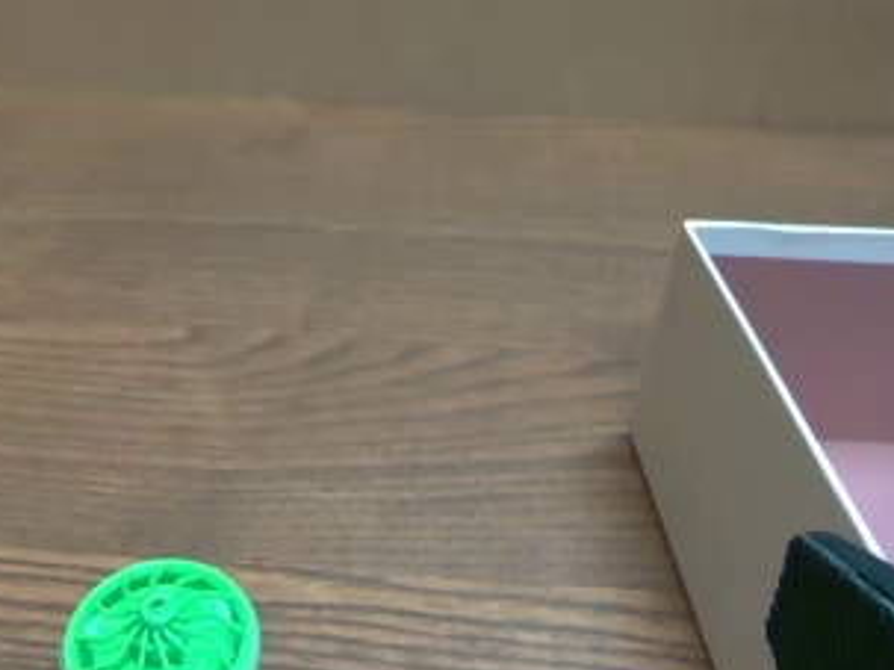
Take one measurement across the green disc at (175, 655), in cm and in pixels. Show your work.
Real size ~ 4.9 cm
Opposite edges: (63, 655), (258, 655)
Size in pixels = 258 - 63 = 195 px
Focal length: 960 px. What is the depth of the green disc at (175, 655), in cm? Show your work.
Distance = focal length * real size / size in pixels = 960 * 4.9 / 195 = 24.1 cm
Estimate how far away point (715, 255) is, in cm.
31.0
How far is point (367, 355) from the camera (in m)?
0.389
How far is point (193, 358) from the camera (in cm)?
38.4
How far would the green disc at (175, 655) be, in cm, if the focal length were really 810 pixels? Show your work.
Distance = focal length * real size / size in pixels = 810 * 4.9 / 195 = 20.4 cm
